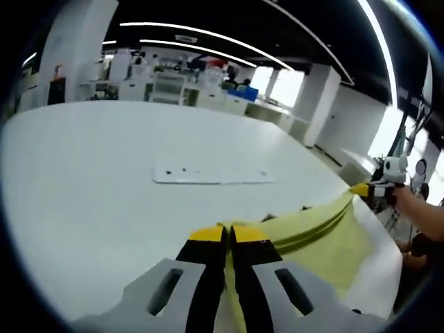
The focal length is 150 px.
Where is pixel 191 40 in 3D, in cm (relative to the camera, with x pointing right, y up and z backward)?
(-149.5, 498.8, -428.1)

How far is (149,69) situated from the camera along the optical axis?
1490mm

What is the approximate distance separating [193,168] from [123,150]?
170 mm

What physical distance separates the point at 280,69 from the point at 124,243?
656.0 cm

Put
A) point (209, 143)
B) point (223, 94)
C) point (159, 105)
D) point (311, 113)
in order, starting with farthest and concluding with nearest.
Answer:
1. point (311, 113)
2. point (223, 94)
3. point (159, 105)
4. point (209, 143)

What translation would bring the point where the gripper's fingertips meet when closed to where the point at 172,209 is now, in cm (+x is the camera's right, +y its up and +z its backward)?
(-8.0, -1.7, -7.6)

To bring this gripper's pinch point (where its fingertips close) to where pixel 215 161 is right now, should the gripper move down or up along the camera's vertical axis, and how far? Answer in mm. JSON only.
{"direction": "up", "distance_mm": 56}

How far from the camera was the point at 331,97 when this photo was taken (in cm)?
317.1

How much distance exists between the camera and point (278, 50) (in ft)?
12.008

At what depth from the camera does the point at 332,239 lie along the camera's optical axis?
18.7cm

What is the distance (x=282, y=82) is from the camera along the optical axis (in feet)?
15.813

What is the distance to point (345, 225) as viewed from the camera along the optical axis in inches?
8.79

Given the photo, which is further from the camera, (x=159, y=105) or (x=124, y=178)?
(x=159, y=105)

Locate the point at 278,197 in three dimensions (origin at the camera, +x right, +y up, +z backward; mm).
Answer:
(109, -73, -300)

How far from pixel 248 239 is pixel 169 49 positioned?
687.2cm

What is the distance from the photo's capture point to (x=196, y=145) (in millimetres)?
386

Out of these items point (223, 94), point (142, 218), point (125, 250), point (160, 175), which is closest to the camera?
point (125, 250)

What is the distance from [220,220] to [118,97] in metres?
2.129

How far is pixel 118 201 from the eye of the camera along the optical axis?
0.559ft

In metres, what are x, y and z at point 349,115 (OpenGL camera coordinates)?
(3.713, 1.466, -3.156)

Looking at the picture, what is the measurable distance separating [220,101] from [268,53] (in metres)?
4.194

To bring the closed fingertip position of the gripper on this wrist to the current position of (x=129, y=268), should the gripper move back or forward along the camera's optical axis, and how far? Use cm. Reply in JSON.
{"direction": "back", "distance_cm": 2.1}

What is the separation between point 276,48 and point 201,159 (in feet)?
17.252

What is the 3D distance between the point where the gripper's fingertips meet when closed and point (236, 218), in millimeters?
105

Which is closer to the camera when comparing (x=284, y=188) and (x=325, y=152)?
(x=284, y=188)

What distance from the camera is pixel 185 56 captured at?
4.785m

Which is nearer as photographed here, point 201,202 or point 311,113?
point 201,202
